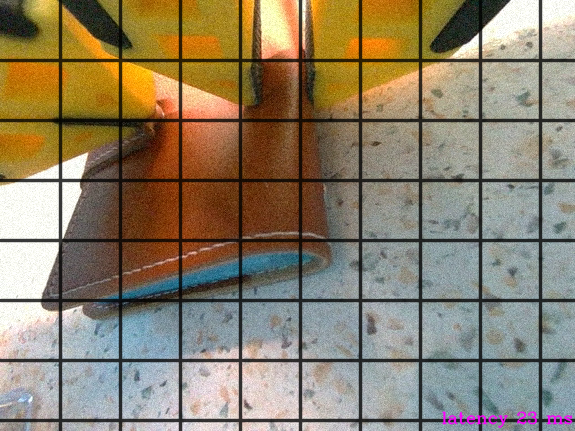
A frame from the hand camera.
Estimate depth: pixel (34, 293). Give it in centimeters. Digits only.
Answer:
12
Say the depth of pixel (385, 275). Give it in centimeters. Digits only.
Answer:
7
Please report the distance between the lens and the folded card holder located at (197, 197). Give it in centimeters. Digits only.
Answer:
8
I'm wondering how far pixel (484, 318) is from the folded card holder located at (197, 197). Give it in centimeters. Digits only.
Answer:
6
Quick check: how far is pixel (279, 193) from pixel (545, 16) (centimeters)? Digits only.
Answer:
7
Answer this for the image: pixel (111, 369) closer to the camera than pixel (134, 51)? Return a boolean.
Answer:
False
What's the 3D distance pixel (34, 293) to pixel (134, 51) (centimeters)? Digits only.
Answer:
11
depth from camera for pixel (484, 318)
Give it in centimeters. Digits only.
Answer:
6
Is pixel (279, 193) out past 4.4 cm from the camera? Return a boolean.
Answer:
True
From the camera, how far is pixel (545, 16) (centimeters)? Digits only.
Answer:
7
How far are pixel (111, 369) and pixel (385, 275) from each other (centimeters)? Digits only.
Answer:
7
